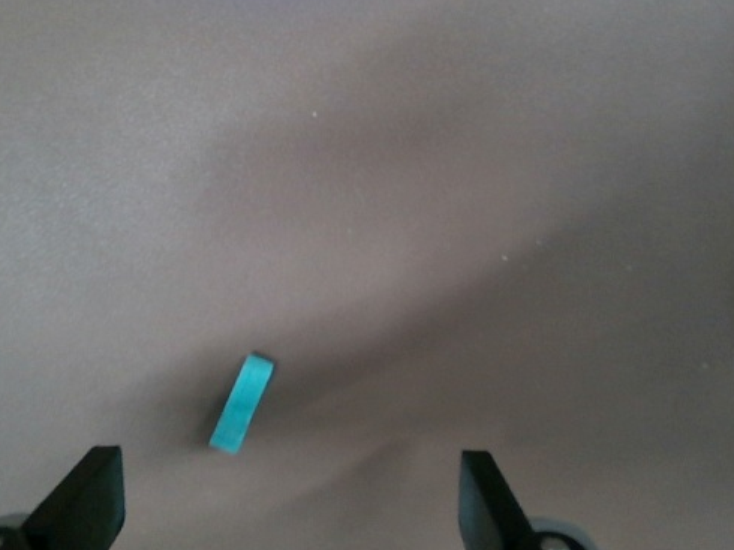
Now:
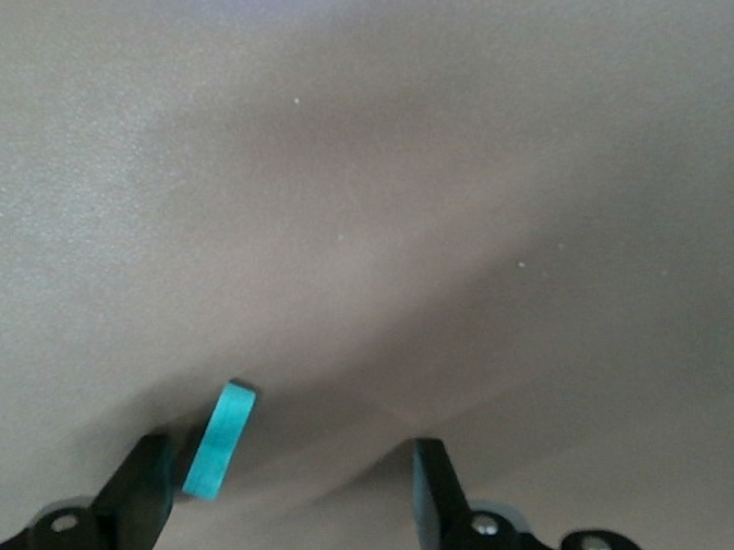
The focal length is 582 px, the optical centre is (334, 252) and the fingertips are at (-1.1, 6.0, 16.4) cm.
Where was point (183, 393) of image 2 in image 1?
[211, 362]
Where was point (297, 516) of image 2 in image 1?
[308, 469]
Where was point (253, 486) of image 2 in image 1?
[270, 443]
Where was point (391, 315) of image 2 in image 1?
[393, 299]
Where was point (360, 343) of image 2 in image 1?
[365, 322]
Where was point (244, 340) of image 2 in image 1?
[265, 318]
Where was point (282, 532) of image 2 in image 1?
[298, 480]
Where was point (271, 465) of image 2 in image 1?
[286, 425]
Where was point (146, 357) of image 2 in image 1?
[180, 330]
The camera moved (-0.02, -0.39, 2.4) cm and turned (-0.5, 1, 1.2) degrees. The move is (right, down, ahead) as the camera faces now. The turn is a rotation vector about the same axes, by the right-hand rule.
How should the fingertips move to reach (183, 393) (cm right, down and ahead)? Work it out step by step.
Same point in image 1: (211, 362)
Lens distortion: small
With the camera's turn undone = (211, 362) rotated by (0.5, -1, -1.2) degrees = (203, 360)
Shift in y = 360 - 393 = -33 px
Pixels from centre = 360 - 252 = 108 px
Depth = (focal length * move down - pixels from centre * move ahead) / shift = (582 * (-0.39) - 108 * 2.4) / (-33) = (-226.98 - 259.2) / (-33) = -486.18 / (-33) = 14.7 cm
Right of the camera = (x - centre x) * depth / focal length = (183 - 334) * 14.7 / 582 = -3.8 cm
Down from the camera = (y - centre y) * depth / focal length = (393 - 252) * 14.7 / 582 = 3.6 cm
From the fingertips = (right, down, depth) - fingertips = (-3.8, 3.6, 14.7) - (-1.1, 6.0, 16.4) = (-2.7, -2.4, -1.7) cm
Between the fingers? no
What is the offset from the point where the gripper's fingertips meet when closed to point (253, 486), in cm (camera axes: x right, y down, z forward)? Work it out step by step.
Same point in image 1: (270, 443)
Lens distortion: small
With the camera's turn undone = (270, 443) rotated by (0.5, -1, -1.2) degrees = (264, 439)
Shift in y = 439 - 486 = -47 px
Pixels from centre = 439 - 252 = 187 px
Depth = (focal length * move down - pixels from centre * move ahead) / shift = (582 * (-0.39) - 187 * 2.4) / (-47) = (-226.98 - 448.8) / (-47) = -675.78 / (-47) = 14.4 cm
Right of the camera = (x - centre x) * depth / focal length = (253 - 334) * 14.4 / 582 = -2.0 cm
Down from the camera = (y - centre y) * depth / focal length = (486 - 252) * 14.4 / 582 = 5.8 cm
From the fingertips = (right, down, depth) - fingertips = (-2.0, 5.8, 14.4) - (-1.1, 6.0, 16.4) = (-0.9, -0.2, -2.0) cm
Between the fingers? yes
